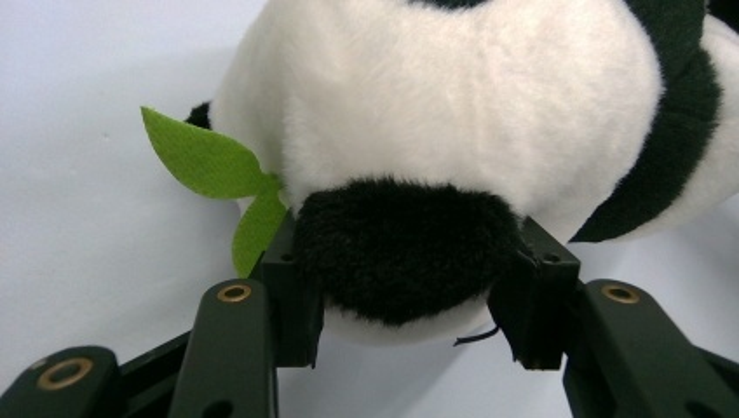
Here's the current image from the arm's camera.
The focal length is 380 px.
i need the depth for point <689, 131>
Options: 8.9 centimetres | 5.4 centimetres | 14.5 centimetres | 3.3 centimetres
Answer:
8.9 centimetres
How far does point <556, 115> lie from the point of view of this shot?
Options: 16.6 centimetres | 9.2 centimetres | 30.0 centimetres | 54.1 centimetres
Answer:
9.2 centimetres
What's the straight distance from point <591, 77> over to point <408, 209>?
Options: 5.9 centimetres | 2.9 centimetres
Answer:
5.9 centimetres
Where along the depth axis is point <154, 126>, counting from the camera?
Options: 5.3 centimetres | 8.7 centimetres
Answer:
8.7 centimetres
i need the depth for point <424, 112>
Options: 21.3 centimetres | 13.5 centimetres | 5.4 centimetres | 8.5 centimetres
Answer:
8.5 centimetres
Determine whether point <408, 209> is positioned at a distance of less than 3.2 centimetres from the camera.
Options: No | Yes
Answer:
No
